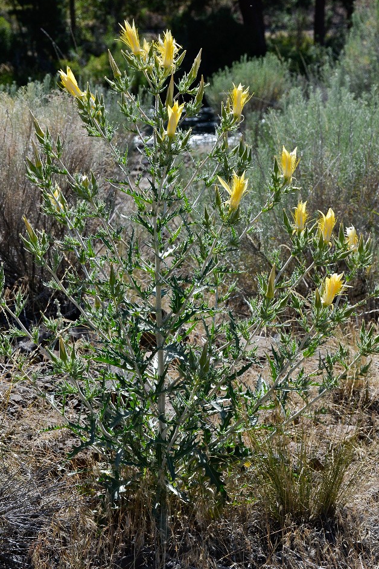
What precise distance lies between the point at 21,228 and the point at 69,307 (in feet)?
1.86

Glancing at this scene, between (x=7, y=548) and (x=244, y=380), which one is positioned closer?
(x=7, y=548)

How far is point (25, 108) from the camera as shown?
177 inches

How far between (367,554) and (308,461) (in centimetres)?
37

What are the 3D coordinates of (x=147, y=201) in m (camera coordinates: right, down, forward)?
(-0.12, -0.24, 1.74)

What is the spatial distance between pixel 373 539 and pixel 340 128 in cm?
280

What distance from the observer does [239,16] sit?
21.4 metres

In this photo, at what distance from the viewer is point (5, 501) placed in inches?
83.1

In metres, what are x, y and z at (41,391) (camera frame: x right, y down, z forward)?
(-0.49, 0.35, 2.00)

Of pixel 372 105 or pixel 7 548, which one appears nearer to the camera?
pixel 7 548

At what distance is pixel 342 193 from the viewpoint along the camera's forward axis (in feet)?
12.9

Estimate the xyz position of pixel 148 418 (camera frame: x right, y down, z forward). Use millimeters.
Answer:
(-141, 462, 2094)

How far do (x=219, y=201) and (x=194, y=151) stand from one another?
0.27 meters

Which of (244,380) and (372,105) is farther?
(372,105)

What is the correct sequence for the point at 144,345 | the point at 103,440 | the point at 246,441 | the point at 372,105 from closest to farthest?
the point at 103,440
the point at 246,441
the point at 144,345
the point at 372,105

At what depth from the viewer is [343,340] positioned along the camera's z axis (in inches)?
126

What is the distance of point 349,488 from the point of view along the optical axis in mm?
2218

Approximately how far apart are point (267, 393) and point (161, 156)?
0.81m

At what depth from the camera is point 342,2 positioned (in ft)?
59.5

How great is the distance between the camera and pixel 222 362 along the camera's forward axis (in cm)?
214

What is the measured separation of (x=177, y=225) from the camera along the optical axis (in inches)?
164

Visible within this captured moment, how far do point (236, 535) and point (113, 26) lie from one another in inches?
818

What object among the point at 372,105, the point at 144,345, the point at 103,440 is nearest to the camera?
the point at 103,440
